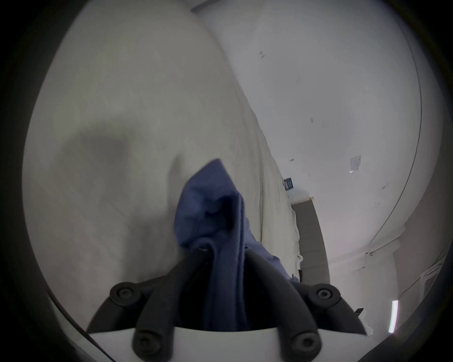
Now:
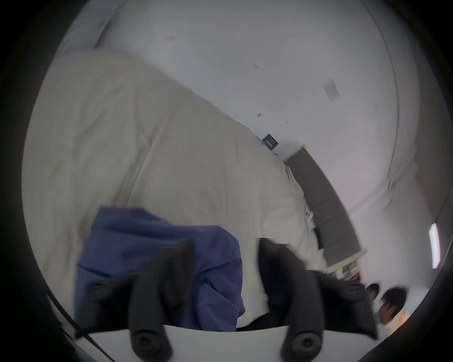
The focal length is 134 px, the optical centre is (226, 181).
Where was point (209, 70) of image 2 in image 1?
[271, 105]
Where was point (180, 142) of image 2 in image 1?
[266, 192]
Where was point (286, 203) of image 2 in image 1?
[289, 245]
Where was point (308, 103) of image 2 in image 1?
[332, 165]
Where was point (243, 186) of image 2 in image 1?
[280, 231]
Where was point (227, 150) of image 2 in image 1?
[275, 197]
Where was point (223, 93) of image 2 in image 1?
[272, 130]
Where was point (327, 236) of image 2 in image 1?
[307, 279]
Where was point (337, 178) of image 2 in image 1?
[327, 231]
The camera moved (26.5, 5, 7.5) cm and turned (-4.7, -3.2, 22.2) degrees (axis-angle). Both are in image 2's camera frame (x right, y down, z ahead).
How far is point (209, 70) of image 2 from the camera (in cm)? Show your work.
Same point in image 1: (271, 105)
Lens distortion: too large to triangulate
Estimated depth ≈ 77.2 cm
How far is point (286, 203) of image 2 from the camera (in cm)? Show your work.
Same point in image 1: (289, 245)
Lens distortion: too large to triangulate
Estimated depth ≈ 73.2 cm
